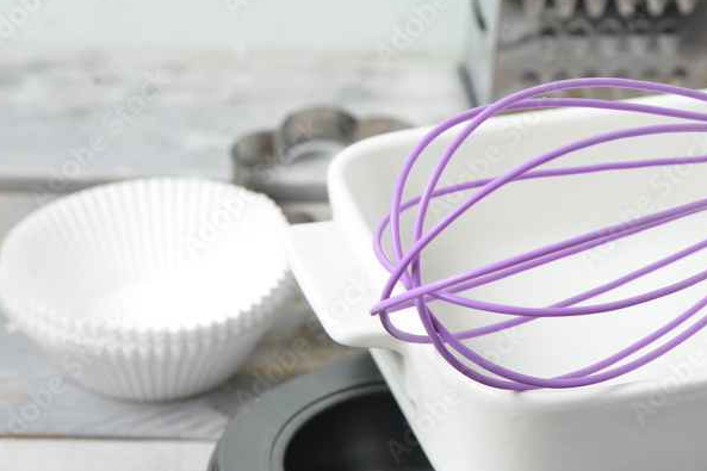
The distance of the fluted paper baking cup at <148, 283> from the baking dish handle at <336, 285> is about 0.128 m.
Given the fluted paper baking cup at <148, 283> and the baking dish handle at <336, 285>, the farther one from the lens is the fluted paper baking cup.
